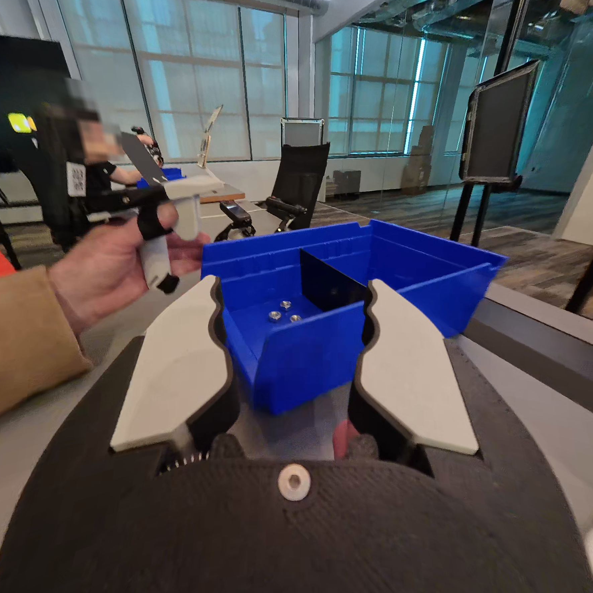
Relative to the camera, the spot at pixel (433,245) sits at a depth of 358 millimeters.
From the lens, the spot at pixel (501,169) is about 891 millimeters away.
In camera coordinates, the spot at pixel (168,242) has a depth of 320 millimeters.
